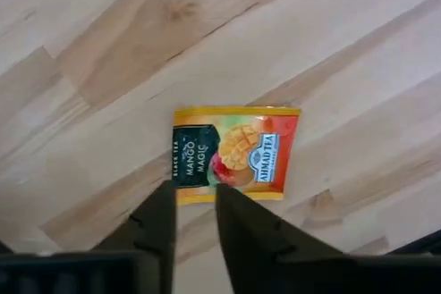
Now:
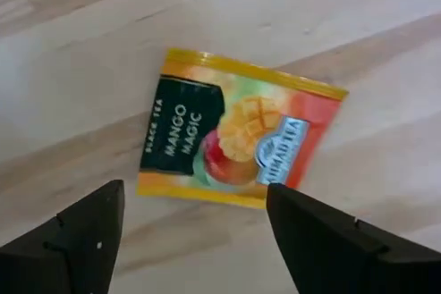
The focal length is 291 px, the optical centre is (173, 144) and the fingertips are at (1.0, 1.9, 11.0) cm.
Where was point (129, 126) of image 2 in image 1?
[159, 162]
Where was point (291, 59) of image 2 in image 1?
[256, 96]
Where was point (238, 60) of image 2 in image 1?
[220, 106]
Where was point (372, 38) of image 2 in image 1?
[308, 71]
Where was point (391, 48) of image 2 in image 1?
[323, 75]
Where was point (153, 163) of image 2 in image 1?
[180, 182]
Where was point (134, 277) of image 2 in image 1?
[186, 265]
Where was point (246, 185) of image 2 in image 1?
[248, 184]
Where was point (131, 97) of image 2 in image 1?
[157, 144]
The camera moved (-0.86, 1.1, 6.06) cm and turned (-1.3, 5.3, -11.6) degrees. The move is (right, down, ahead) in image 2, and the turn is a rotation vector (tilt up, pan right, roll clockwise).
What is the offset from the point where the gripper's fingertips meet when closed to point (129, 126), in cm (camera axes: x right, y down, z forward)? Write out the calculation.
Match in image 1: (159, 162)
Lens distortion: small
Corrected for the turn = (159, 162) rotated by (1.3, -5.3, 11.6) degrees = (129, 150)
Disparity in y = 150 − 126 = 24 px
Pixels from centre = 150 − 144 = 6 px
Depth = (focal length × move down − pixels from centre × move ahead) ÷ disparity = (291 × 1.1 − 6 × 6.06) ÷ 24 = (320.1 − 36.36) ÷ 24 = 283.74 ÷ 24 = 11.8 cm
Right of the camera = (x − centre x) × depth ÷ focal length = (129 − 173) × 11.8 ÷ 291 = -1.8 cm
Down from the camera = (y − centre y) × depth ÷ focal length = (126 − 144) × 11.8 ÷ 291 = -0.7 cm
From the fingertips = (right, down, depth) − fingertips = (-1.8, -0.7, 11.8) − (1.0, 1.9, 11.0) = (-2.8, -2.6, 0.8) cm
Between the fingers? no
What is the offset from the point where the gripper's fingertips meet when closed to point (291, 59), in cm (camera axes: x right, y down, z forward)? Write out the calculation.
Match in image 1: (256, 96)
Lens distortion: small
Corrected for the turn = (256, 96) rotated by (1.3, -5.3, 11.6) degrees = (236, 105)
Disparity in x = 236 − 291 = -55 px
Pixels from centre = 236 − 173 = 63 px
Depth = (focal length × move right − pixels from centre × move ahead) ÷ disparity = (291 × (-0.86) − 63 × 6.06) ÷ (-55) = (-250.26 − 381.78) ÷ (-55) = -632.04 ÷ (-55) = 11.5 cm
Right of the camera = (x − centre x) × depth ÷ focal length = (291 − 173) × 11.5 ÷ 291 = 4.7 cm
Down from the camera = (y − centre y) × depth ÷ focal length = (59 − 144) × 11.5 ÷ 291 = -3.4 cm
From the fingertips = (right, down, depth) − fingertips = (4.7, -3.4, 11.5) − (1.0, 1.9, 11.0) = (3.7, -5.3, 0.5) cm
Between the fingers? no
